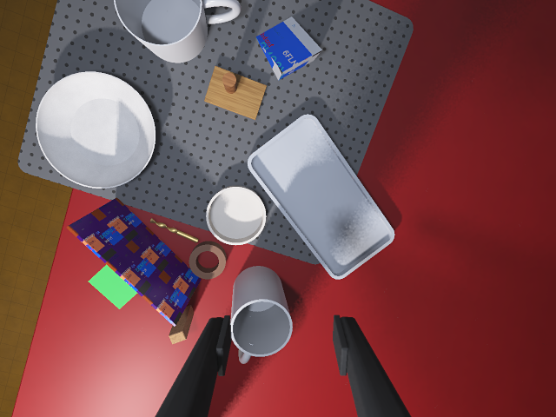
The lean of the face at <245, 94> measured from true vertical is 90°.
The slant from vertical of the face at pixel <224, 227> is 90°.
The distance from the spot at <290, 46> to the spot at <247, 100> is 86mm.
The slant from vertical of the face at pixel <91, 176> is 46°.
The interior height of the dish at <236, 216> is 20mm.
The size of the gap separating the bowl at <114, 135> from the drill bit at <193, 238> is 64mm.
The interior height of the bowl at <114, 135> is 27mm.
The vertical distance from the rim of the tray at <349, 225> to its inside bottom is 11mm.
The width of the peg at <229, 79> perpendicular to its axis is 16mm.
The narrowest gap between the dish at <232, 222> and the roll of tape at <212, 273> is 12mm.
